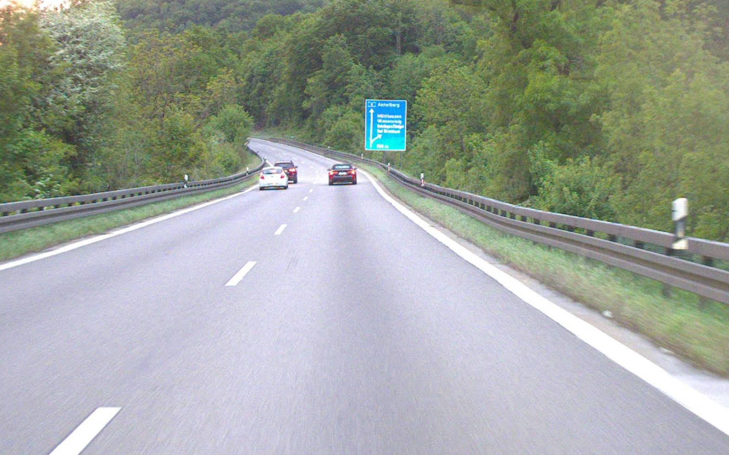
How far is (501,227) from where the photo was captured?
119 ft

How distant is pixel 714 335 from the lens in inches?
547

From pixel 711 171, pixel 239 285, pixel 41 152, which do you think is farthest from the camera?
pixel 41 152

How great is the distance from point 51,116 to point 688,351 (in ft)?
153

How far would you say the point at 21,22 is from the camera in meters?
56.5

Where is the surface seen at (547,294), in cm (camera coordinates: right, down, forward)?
(243, 88, 2130)

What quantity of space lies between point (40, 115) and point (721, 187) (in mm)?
22230

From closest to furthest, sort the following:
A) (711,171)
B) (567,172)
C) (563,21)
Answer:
(711,171) < (567,172) < (563,21)

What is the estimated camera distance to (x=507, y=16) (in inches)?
3068

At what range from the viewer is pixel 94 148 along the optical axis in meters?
64.9

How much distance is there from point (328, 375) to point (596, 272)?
9258mm

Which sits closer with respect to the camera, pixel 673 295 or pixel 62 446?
pixel 62 446

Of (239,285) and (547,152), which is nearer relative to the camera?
(239,285)

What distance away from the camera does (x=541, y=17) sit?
7819 cm

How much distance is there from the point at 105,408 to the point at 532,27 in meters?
69.1

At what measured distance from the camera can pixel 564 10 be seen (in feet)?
246

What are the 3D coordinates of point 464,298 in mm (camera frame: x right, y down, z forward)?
(1266, 892, 20335)

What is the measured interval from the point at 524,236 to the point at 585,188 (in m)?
33.5

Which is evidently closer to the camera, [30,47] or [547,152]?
[30,47]

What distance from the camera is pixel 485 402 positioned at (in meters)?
11.1

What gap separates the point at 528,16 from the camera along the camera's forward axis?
77876 millimetres

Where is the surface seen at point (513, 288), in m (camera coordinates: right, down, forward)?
(2.05, 0.84, 22.02)

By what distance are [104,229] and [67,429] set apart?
99.9 feet
